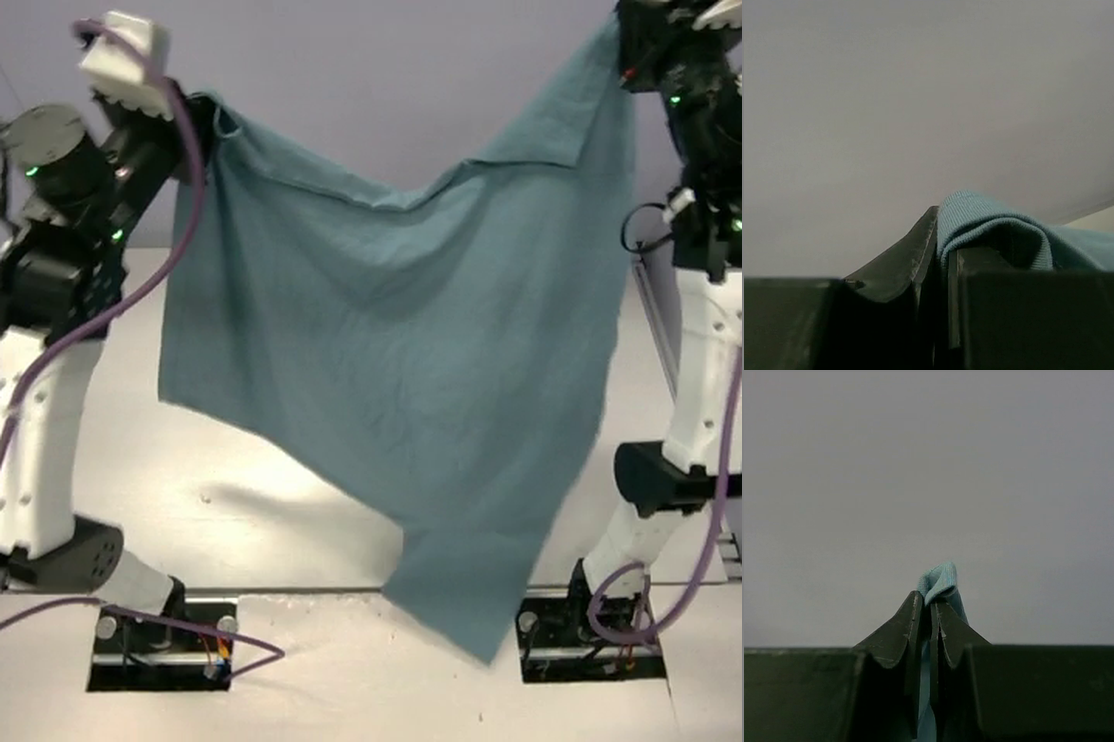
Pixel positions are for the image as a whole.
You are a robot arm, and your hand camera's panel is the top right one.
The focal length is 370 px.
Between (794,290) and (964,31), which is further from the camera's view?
(964,31)

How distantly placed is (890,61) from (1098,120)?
44.6 centimetres

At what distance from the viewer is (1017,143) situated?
2.225 feet

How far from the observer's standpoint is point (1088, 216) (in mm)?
891

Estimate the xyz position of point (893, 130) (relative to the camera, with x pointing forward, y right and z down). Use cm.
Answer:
(57.6, -5.4, -8.4)

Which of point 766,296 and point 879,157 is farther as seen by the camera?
point 879,157

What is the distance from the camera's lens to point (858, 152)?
58.0 cm

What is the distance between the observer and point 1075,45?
58.6cm

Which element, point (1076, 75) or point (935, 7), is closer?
point (935, 7)

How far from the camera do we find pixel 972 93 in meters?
0.579

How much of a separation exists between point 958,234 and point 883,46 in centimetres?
44.1

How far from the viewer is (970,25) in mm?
511

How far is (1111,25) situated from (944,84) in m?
0.305

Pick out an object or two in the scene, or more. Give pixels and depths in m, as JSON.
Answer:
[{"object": "t-shirt", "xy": [989, 225], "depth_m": 0.098}]

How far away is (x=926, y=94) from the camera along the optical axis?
55.5 centimetres

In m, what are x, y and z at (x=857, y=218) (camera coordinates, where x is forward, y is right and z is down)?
(0.663, -0.124, 0.058)

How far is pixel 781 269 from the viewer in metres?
0.677

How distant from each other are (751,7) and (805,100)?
0.124 metres
